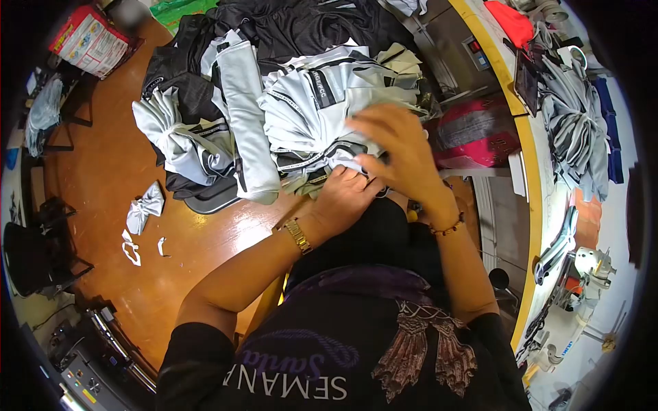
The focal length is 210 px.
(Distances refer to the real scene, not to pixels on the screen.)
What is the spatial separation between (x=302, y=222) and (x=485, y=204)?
97.3 centimetres

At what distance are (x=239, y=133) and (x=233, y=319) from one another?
335mm

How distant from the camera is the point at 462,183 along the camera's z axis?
0.977 metres

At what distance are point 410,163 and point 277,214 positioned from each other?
0.735m

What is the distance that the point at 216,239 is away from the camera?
0.870 metres

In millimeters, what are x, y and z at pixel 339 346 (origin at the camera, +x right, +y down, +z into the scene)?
(18, 126, 172)

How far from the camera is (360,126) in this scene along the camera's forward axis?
234 mm

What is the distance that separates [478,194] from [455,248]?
86.6 centimetres

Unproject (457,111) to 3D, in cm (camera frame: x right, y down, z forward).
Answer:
(46.4, -35.2, 54.1)

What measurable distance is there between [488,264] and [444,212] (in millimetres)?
1056

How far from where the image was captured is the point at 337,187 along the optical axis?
0.308m

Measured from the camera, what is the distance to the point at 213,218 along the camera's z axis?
0.860m

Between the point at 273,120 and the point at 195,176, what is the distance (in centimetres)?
18.3

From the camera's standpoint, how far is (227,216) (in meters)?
0.863

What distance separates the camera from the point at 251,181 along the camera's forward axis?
0.370 meters

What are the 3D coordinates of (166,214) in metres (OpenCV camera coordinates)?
(-0.742, -0.002, 0.804)

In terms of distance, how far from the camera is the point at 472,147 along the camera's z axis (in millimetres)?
527

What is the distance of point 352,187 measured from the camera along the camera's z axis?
0.303 meters
